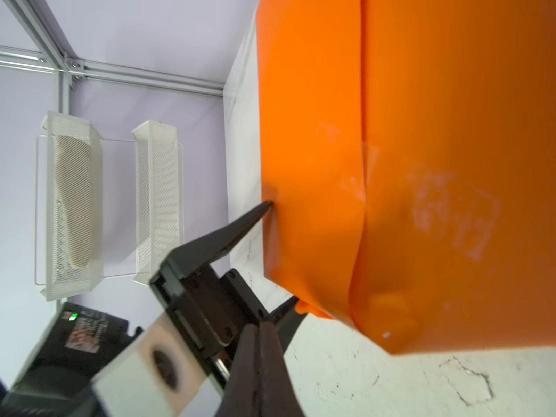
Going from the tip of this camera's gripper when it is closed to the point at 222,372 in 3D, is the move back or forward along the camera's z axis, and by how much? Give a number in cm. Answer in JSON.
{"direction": "forward", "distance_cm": 6.7}

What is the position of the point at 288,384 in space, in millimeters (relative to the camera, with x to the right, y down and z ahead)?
(3, 45, 66)

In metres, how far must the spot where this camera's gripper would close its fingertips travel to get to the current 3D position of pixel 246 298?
0.113

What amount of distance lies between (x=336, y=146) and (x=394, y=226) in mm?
39

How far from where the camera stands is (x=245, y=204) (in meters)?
0.489

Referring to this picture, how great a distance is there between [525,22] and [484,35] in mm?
11

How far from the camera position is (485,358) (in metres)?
0.133

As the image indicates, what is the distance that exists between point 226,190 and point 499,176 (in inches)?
25.46

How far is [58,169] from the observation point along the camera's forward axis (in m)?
0.392

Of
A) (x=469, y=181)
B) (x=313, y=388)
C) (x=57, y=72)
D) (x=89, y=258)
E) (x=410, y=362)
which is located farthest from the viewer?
(x=57, y=72)

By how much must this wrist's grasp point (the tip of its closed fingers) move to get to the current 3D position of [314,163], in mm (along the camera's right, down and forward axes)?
(27, -69, 23)

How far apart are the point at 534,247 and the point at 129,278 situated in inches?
26.85

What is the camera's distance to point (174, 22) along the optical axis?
1.470 feet

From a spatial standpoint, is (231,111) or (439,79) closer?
(439,79)

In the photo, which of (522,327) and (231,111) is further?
(231,111)

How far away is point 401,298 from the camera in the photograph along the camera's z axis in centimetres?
7.9

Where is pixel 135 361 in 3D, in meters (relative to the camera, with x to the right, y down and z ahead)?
(-0.060, 0.060, 0.094)

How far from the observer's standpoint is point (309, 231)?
12.0cm

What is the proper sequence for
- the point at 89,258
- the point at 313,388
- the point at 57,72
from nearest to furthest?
1. the point at 313,388
2. the point at 89,258
3. the point at 57,72

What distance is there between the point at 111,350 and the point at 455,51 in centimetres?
25.2

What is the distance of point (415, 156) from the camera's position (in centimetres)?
7.7

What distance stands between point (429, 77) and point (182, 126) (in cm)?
67.0

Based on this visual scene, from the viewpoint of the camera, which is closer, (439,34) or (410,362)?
(439,34)

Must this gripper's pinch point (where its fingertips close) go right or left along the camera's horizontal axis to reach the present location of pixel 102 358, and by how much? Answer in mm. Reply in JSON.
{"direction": "left", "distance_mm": 120}

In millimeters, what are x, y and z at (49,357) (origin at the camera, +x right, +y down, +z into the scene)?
(-153, 93, 146)

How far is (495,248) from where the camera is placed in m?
0.078

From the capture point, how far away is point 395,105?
0.080 meters
